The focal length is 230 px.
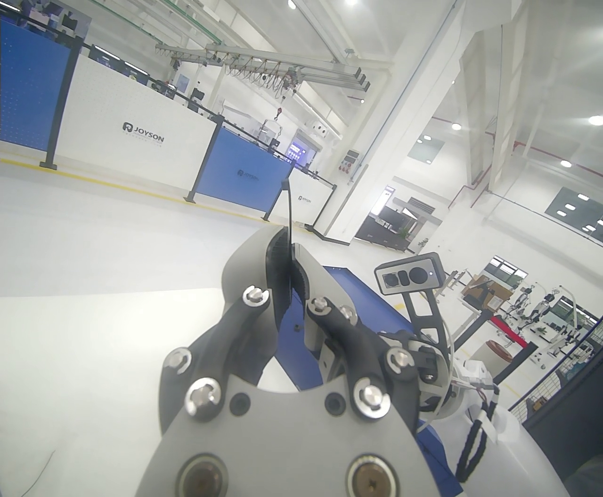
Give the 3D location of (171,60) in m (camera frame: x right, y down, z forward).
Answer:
(-2.508, -3.881, 4.379)

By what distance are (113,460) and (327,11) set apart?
5.482 meters

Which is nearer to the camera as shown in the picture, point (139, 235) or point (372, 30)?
point (139, 235)

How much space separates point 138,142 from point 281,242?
3008 mm

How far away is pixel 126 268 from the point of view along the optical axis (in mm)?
1492

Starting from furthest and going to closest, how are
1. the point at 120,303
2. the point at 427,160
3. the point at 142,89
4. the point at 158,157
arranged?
1. the point at 427,160
2. the point at 158,157
3. the point at 142,89
4. the point at 120,303

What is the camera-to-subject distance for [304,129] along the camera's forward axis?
5.305 metres

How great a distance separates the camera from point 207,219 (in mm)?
2881

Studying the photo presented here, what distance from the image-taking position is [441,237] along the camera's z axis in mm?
6209

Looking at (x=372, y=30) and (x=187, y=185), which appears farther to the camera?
(x=372, y=30)

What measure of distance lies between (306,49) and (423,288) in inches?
242.61

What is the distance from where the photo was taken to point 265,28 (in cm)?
443.7

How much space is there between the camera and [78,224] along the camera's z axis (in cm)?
158.9

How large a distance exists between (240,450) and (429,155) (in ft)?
24.503

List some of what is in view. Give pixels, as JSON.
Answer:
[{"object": "zip tie", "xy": [288, 203]}]

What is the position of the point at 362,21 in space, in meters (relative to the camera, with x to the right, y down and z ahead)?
(1.262, -4.157, 3.845)

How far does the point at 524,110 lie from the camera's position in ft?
14.402

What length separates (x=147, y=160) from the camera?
250.3 centimetres
